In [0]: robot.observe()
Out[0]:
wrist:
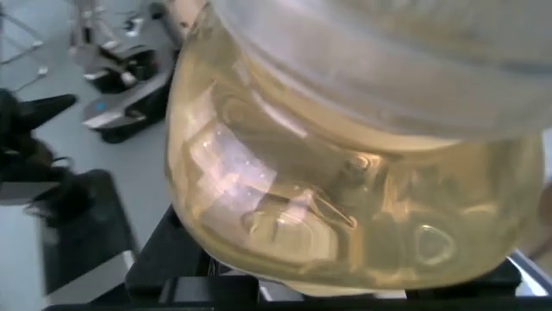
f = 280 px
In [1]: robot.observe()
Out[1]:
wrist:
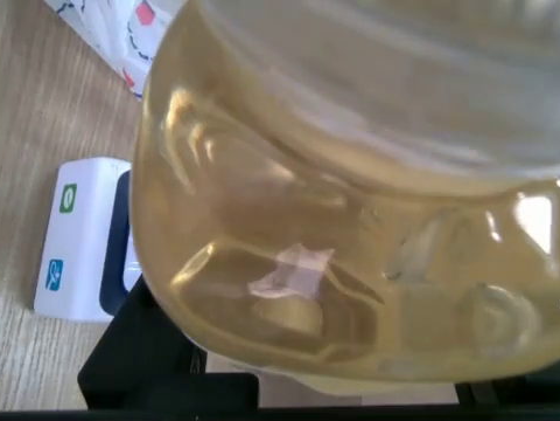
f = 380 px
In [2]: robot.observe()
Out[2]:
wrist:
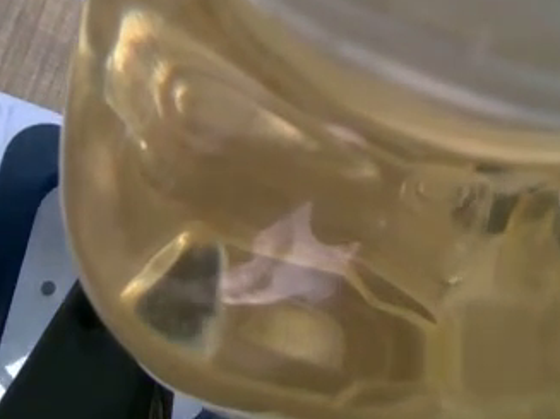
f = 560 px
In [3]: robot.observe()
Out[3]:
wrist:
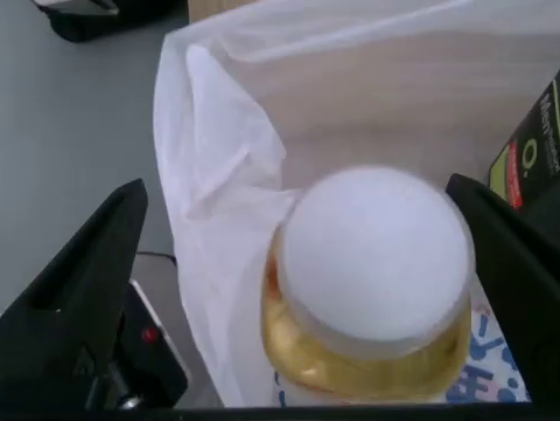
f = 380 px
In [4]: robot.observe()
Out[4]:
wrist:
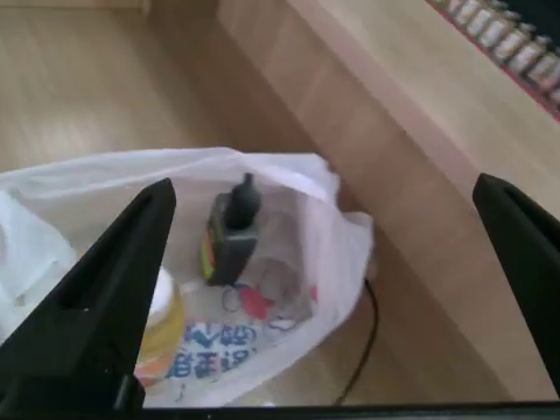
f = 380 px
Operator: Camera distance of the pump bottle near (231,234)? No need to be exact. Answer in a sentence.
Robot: I'd say 37 cm.
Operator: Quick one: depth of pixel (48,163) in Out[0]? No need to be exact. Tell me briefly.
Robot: About 55 cm from the camera.
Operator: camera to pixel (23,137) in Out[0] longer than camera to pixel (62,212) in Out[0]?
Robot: No
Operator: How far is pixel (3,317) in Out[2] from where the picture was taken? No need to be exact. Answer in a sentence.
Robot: The camera is 13 cm from pixel (3,317) in Out[2].
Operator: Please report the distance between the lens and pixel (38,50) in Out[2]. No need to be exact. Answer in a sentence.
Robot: I'd say 20 cm.
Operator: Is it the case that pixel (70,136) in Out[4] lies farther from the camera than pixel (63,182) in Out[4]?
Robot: Yes
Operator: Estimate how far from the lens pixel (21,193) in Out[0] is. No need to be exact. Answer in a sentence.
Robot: It's about 53 cm away.
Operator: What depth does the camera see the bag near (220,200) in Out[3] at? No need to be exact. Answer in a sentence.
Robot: Its depth is about 18 cm.
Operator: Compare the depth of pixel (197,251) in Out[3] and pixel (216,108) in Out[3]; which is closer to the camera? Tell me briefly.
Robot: Pixel (197,251) in Out[3], I think.
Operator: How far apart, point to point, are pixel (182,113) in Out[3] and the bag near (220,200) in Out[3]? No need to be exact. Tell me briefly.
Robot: Straight line: 5 cm.
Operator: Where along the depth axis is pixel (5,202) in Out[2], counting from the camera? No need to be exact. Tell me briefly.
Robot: 13 cm or so.
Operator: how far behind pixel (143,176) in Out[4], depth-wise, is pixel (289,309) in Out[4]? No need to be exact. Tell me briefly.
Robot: Just about 8 cm.
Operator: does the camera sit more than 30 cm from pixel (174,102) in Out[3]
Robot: No
